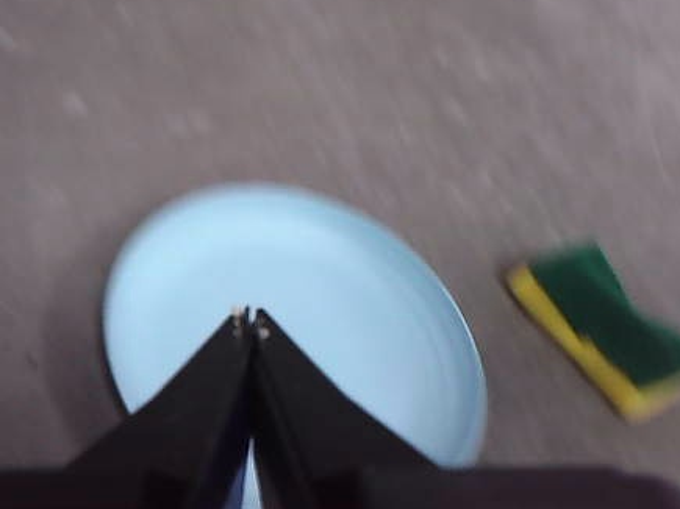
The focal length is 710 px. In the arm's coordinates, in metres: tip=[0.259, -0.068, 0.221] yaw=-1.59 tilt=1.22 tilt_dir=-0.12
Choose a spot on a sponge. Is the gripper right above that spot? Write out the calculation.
Sponge: at (607, 330)
Going straight down, the gripper lands: below the image
Gap right in the image ≈ 0.273 m
Gap up in the image ≈ 0.194 m
Image right, in the arm's axes = (cos(yaw), sin(yaw)) = (cos(-1.59), sin(-1.59)) = (-0.019, -1.000)
Image up, in the arm's axes = (-sin(yaw), cos(yaw)) = (1.000, -0.019)
Move = gap right * image right + gap up * image up = 0.273 * (-0.019, -1.000) + 0.194 * (1.000, -0.019) = (0.189, -0.277) m
New position = tip + move = (0.259, -0.068) + (0.189, -0.277) = (0.448, -0.345) m
Length of the move = sqrt(0.189^2 + (-0.277)^2) = 0.335 m
Lined up (within 0.02 m)? 0.335 >= 0.02, so no
